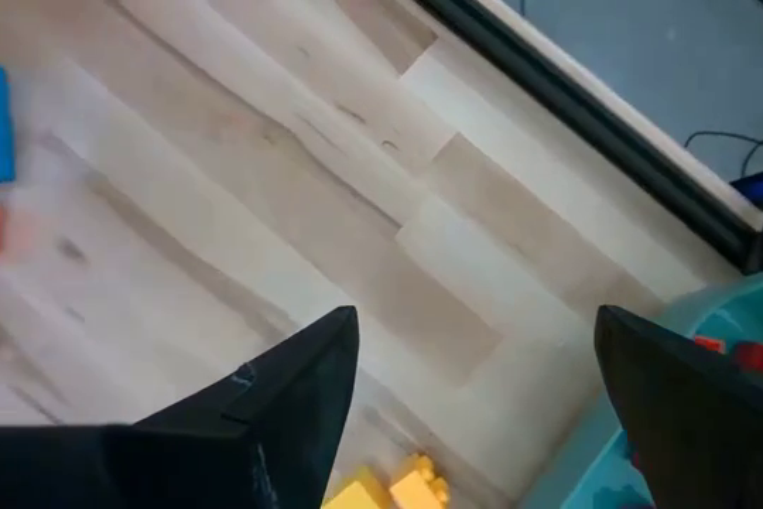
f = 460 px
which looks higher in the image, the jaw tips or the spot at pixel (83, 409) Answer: the jaw tips
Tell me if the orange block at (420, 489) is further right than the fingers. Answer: no
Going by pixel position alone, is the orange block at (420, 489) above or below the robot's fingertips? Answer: below
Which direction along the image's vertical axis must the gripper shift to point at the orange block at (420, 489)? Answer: down
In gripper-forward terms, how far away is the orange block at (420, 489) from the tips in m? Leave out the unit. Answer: 0.100
